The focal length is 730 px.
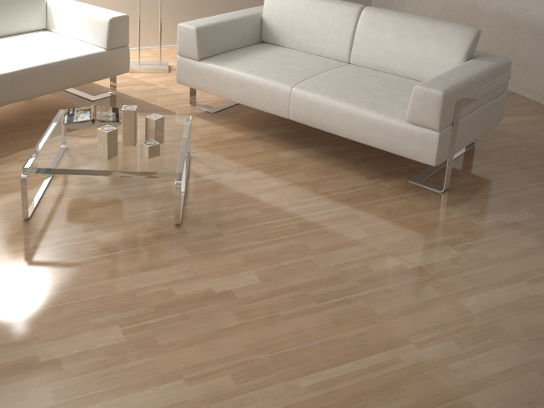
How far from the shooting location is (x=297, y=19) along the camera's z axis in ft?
14.9

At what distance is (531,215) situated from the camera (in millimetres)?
3641

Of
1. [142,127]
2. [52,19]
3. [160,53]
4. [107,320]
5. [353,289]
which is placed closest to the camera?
[107,320]

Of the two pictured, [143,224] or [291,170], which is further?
[291,170]

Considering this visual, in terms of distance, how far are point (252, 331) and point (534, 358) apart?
98 centimetres

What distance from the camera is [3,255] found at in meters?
3.02

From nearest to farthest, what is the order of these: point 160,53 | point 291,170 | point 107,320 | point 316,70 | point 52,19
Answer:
point 107,320 → point 291,170 → point 316,70 → point 52,19 → point 160,53

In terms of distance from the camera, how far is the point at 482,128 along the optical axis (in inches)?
158

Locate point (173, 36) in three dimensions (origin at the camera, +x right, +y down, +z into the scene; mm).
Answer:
(-820, -1381, 5915)

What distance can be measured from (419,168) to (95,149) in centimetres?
176

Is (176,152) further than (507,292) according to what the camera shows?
Yes

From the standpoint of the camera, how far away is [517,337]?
2782 mm

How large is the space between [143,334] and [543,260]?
1.75 m

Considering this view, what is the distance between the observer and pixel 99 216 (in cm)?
335

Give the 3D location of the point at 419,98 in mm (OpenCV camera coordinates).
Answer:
(713, -507, 3526)

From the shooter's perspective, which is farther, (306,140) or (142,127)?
(306,140)

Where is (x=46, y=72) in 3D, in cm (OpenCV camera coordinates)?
(-130, -75, 412)

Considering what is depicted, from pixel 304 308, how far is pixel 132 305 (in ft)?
2.10

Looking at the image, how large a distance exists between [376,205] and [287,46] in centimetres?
149

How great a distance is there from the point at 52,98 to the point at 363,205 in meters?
2.25

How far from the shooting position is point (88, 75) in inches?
173

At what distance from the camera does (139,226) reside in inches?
130

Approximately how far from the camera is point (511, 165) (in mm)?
4171
